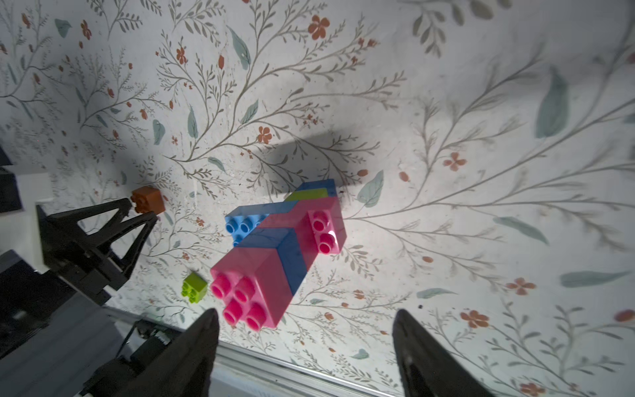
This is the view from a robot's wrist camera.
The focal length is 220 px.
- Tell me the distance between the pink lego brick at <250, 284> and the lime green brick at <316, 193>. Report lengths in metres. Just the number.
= 0.088
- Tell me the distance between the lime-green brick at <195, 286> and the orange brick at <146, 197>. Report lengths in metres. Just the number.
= 0.142
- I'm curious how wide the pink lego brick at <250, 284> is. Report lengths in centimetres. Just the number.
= 3.3
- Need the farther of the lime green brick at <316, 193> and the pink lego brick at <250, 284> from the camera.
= lime green brick
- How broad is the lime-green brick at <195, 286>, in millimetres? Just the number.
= 38
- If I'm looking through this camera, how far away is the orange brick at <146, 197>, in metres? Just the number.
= 0.294
